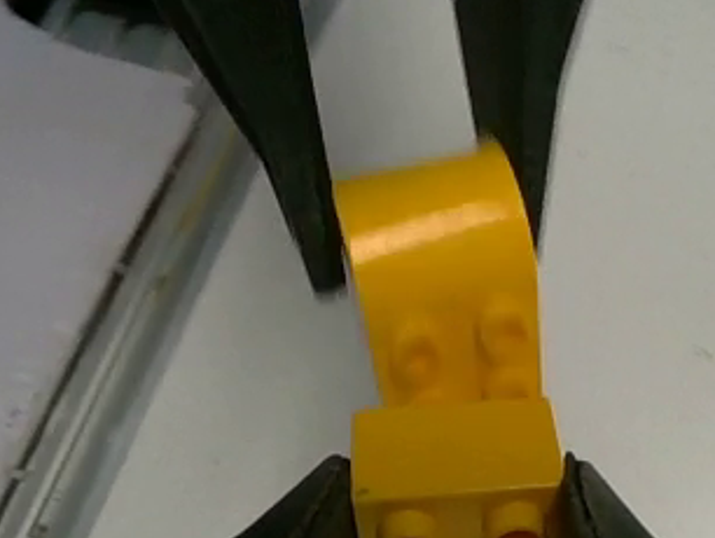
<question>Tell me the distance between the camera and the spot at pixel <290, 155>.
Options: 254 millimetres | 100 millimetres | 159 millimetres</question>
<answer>159 millimetres</answer>
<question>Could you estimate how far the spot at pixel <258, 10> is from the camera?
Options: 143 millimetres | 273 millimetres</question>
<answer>143 millimetres</answer>
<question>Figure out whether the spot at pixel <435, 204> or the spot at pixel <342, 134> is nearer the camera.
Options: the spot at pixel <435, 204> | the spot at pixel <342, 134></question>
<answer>the spot at pixel <435, 204></answer>
